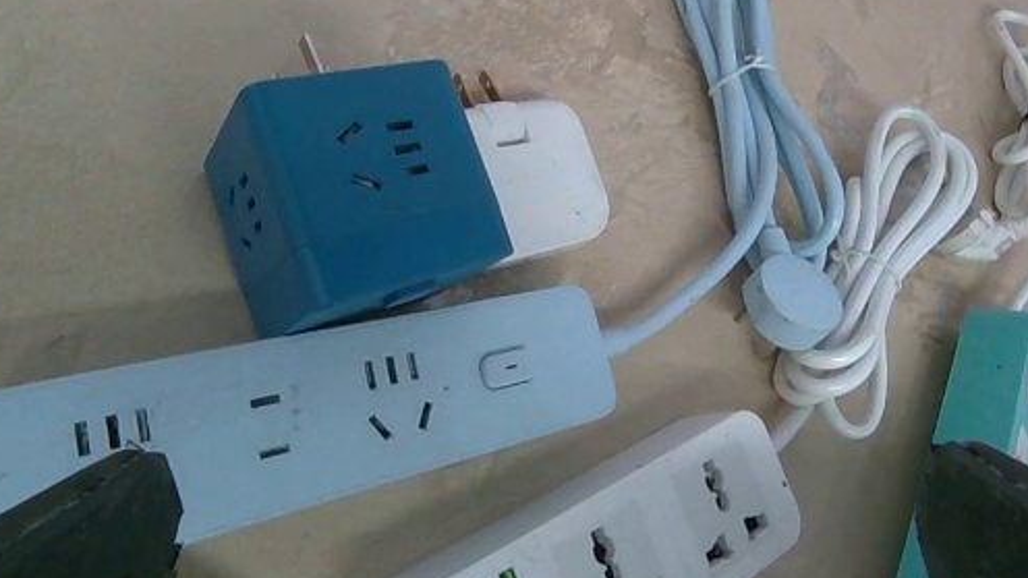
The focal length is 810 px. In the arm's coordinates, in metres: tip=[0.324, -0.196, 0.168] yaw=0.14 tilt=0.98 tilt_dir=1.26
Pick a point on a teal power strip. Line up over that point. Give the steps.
Teal power strip: at (991, 407)
Spot straight below the gripper: (265, 524)
Gap right in the image ≈ 0.304 m
Gap up in the image ≈ 0.049 m
Image right, in the arm's axes = (cos(yaw), sin(yaw)) = (cos(0.14), sin(0.14)) = (0.990, 0.140)
Image up, in the arm's axes = (-sin(yaw), cos(yaw)) = (-0.140, 0.990)
Move = gap right · image right + gap up · image up = 0.304 · (0.990, 0.140) + 0.049 · (-0.140, 0.990) = (0.294, 0.091) m
New position = tip + move = (0.324, -0.196) + (0.294, 0.091) = (0.618, -0.105) m
Length of the move = √(0.294² + 0.091²) = 0.308 m
Lined up before the move (within 0.02 m)? 0.308 ≥ 0.02, so no
